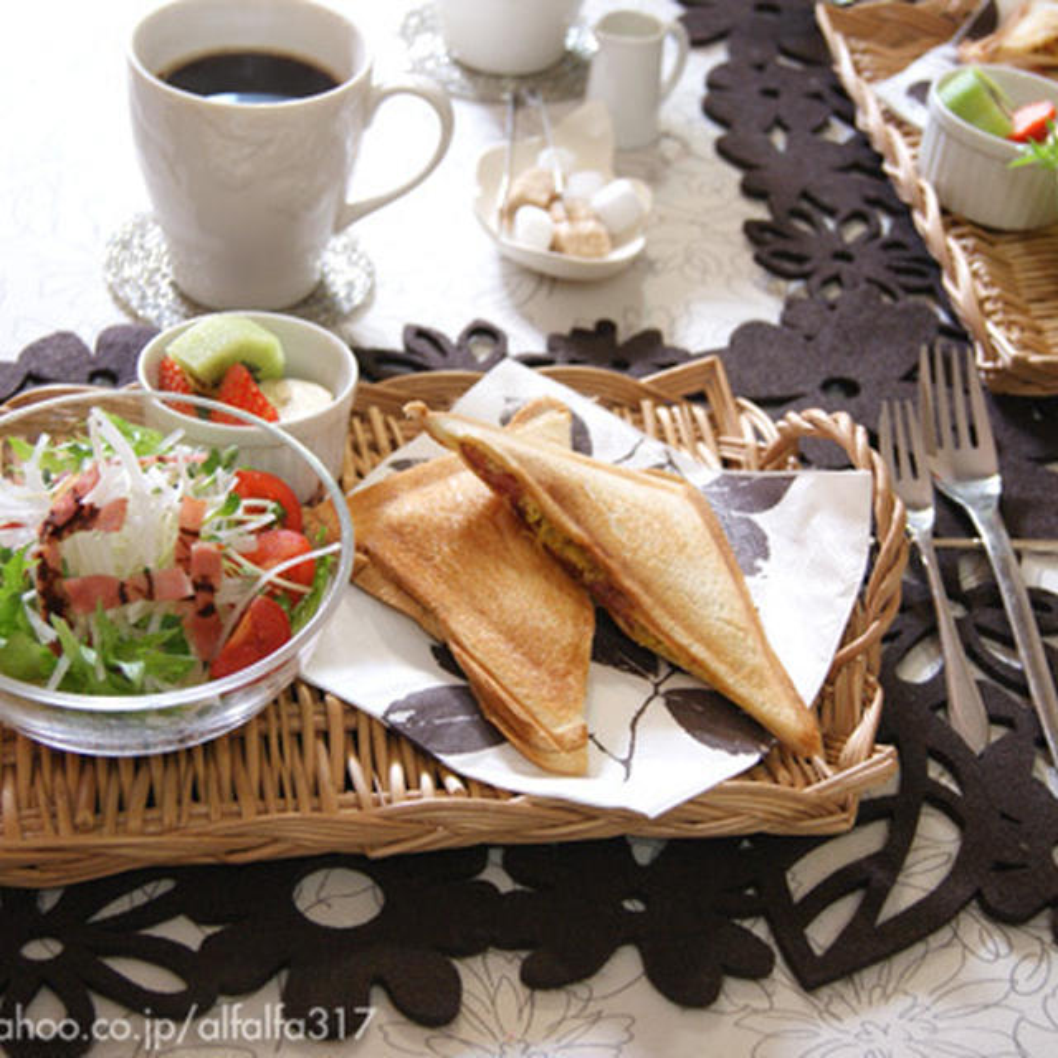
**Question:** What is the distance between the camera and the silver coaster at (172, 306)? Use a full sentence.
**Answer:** The picture puts the silver coaster at (172, 306) at a depth of 743 mm.

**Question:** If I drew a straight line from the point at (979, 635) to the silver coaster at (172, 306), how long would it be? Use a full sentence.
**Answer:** Measured in 3D, the distance from the point at (979, 635) to the silver coaster at (172, 306) is 307 mm.

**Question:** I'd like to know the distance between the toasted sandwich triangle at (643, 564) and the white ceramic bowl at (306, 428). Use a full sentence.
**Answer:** The distance of the toasted sandwich triangle at (643, 564) from the white ceramic bowl at (306, 428) is about 112 mm.

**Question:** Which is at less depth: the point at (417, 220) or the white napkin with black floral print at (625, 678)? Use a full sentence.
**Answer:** Between the white napkin with black floral print at (625, 678) and the point at (417, 220), the nearer to the camera turns out to be the white napkin with black floral print at (625, 678).

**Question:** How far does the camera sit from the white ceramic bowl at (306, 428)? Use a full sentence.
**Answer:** The depth of the white ceramic bowl at (306, 428) is 635 mm.

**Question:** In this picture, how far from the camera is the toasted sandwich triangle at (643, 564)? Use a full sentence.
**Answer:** The toasted sandwich triangle at (643, 564) is at a depth of 617 mm.

